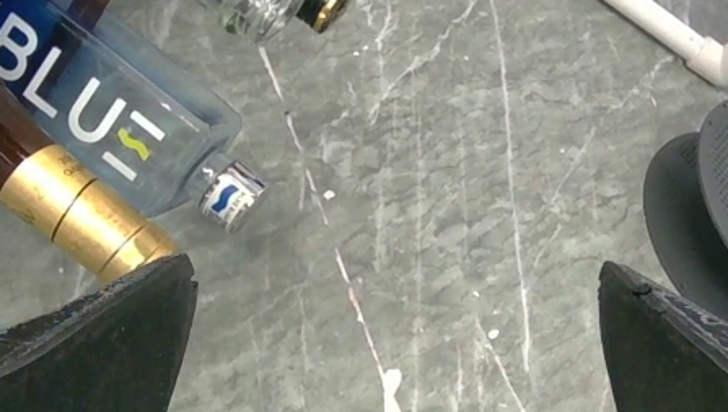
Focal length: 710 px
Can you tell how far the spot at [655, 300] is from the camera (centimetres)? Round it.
Approximately 11 centimetres
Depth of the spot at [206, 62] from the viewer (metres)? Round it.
Approximately 0.48 metres
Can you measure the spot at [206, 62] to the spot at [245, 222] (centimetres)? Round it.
Approximately 12 centimetres
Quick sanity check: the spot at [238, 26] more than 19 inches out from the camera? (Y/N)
N
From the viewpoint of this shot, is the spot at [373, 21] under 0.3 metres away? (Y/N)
N
